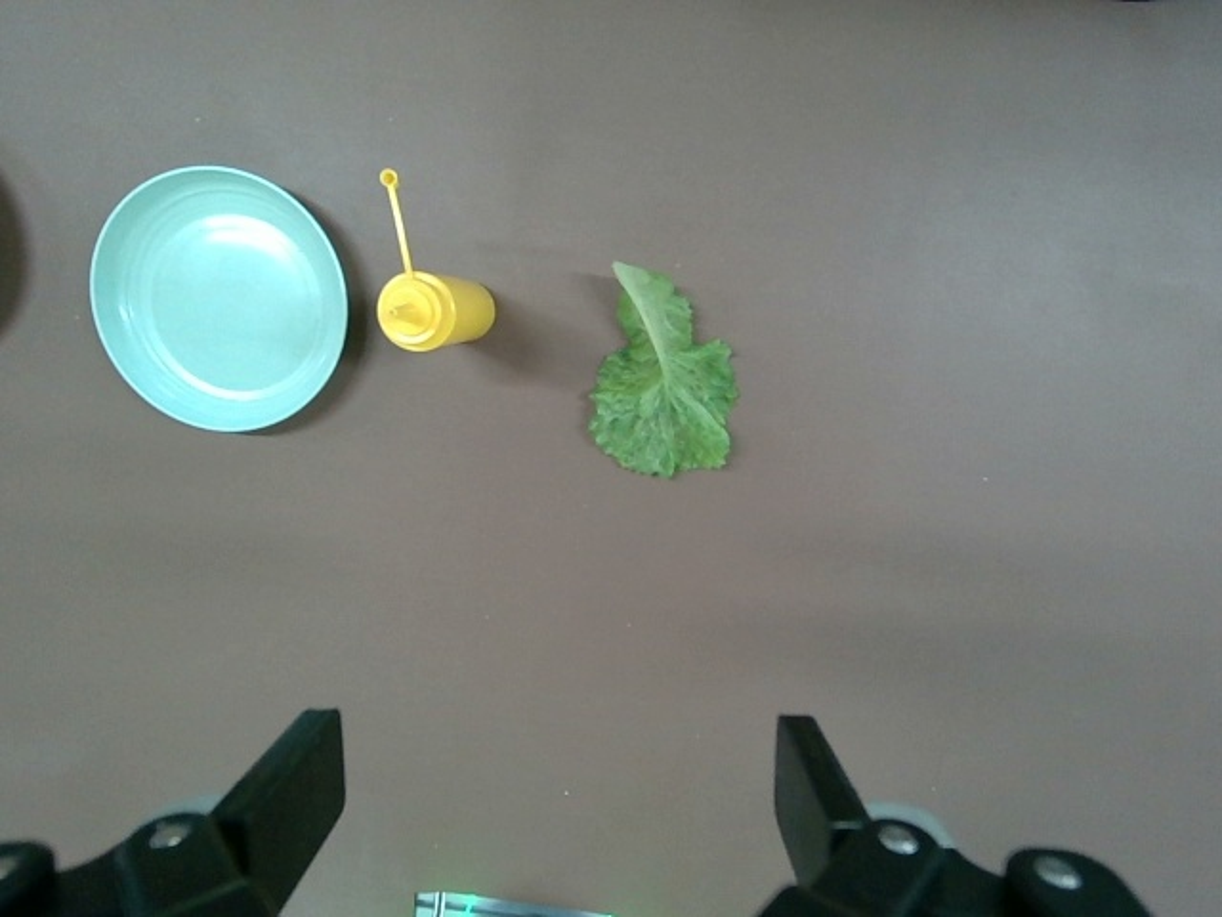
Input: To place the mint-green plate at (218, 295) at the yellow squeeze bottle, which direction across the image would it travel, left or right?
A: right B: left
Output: A: right
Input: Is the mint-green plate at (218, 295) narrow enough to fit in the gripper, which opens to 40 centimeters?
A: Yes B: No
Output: A: Yes
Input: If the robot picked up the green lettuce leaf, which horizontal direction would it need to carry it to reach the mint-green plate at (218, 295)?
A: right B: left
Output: B: left
